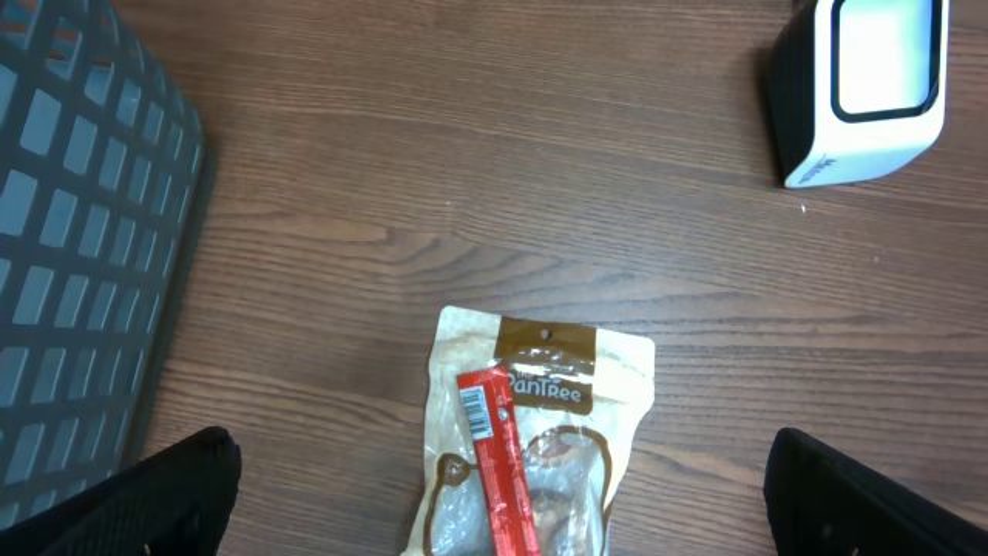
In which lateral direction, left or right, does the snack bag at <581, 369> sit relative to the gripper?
right
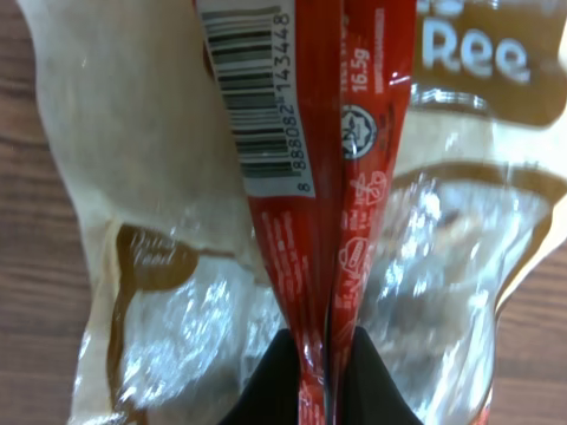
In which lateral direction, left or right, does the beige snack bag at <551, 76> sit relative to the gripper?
right
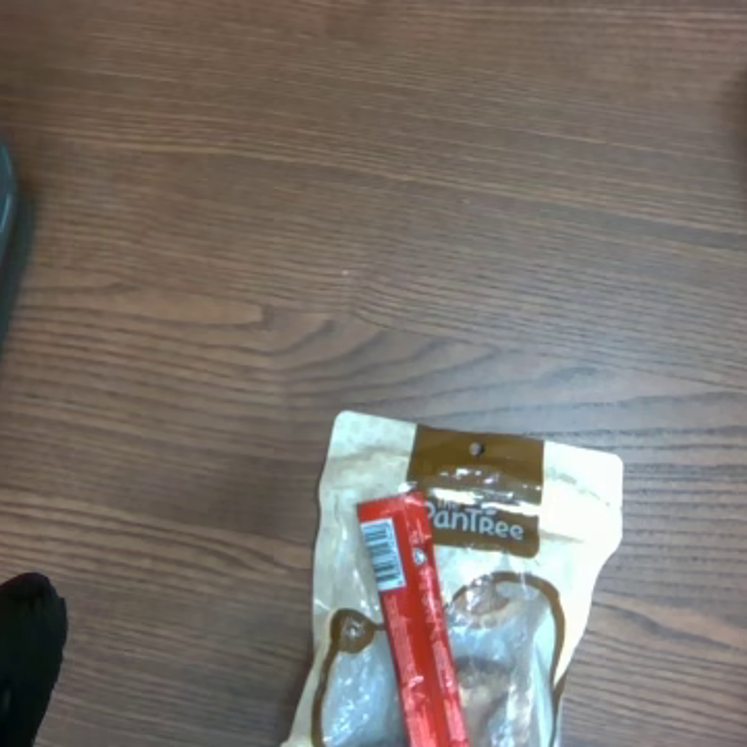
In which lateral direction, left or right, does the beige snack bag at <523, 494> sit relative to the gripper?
right
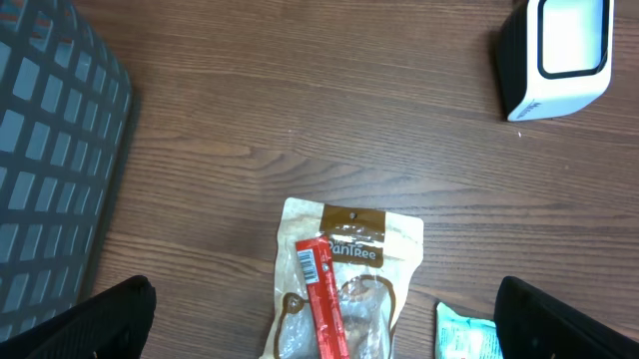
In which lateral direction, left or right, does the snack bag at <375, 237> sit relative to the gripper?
right
